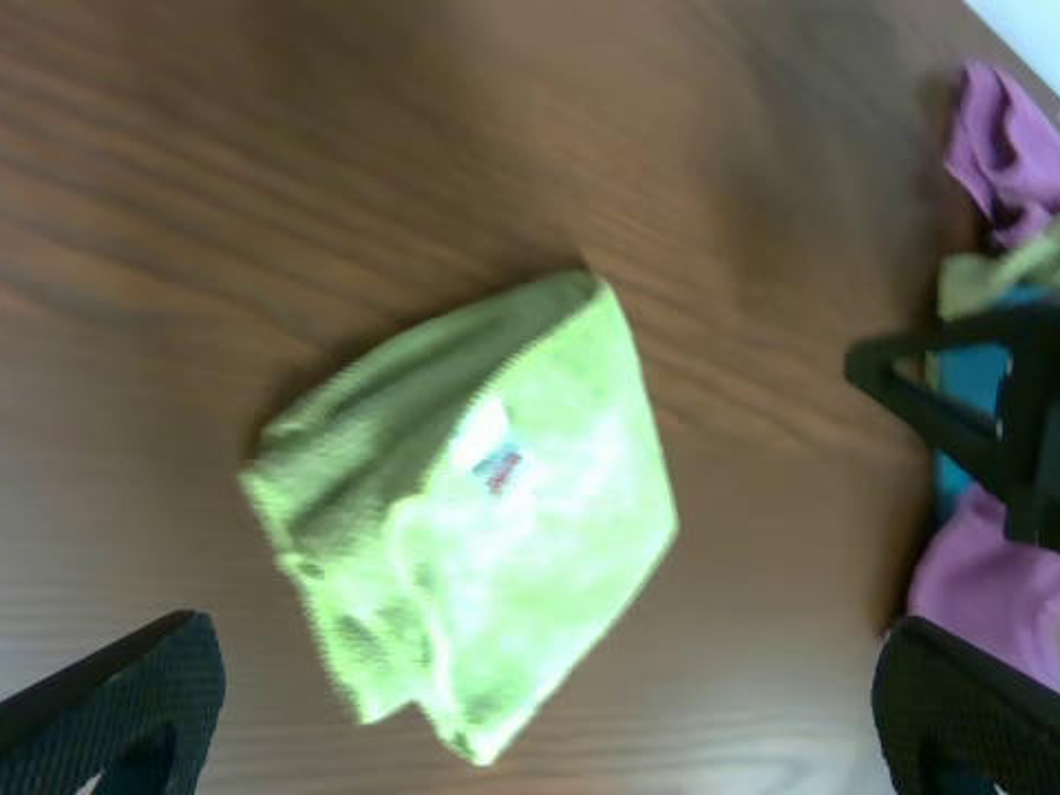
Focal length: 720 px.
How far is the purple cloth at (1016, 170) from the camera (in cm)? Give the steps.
True size ~ 11.3 cm
Edge pixels: (963, 90), (1049, 219)
Size in the image = sqrt((1049 - 963)**2 + (219 - 90)**2) = 155 px
Distance from the camera = focal length * true size / size in the image = 720 * 11.3 / 155 = 52.5 cm
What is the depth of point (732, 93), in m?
0.382
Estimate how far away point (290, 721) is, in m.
0.247
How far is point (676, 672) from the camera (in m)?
0.362
